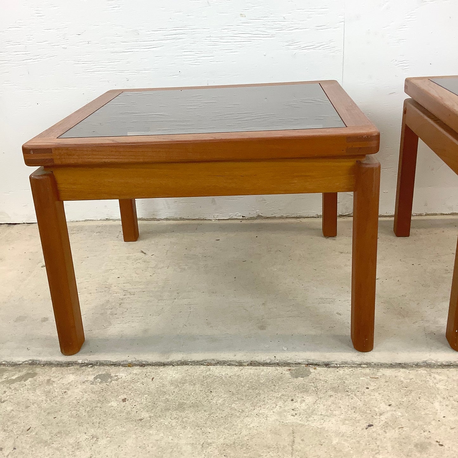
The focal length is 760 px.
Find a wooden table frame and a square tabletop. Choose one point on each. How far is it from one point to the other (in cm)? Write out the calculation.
Wooden table frame: pixel (206, 177), depth ≈ 142.5 cm
Square tabletop: pixel (209, 124), depth ≈ 148.0 cm
Offset in the image plane ≈ 10.6 cm
Depth offset = 148.0 − 142.5 = 5.5 cm
Distance = √(offset in the image plane² + depth offset²) = √(10.6² + 5.5²) = 11.9 cm
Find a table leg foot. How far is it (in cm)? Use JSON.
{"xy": [365, 253], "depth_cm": 146.3}
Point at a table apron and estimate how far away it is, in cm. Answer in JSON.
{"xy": [204, 178], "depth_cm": 142.7}
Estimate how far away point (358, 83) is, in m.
2.06
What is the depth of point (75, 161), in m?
1.41
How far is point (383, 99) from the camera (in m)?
2.07
